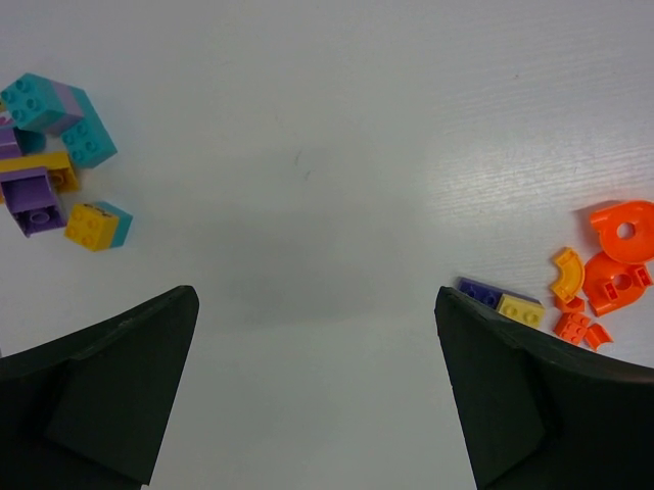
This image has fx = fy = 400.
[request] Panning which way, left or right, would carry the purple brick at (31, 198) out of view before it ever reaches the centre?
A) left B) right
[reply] B
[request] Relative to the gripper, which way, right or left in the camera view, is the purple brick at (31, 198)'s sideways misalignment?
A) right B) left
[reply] B
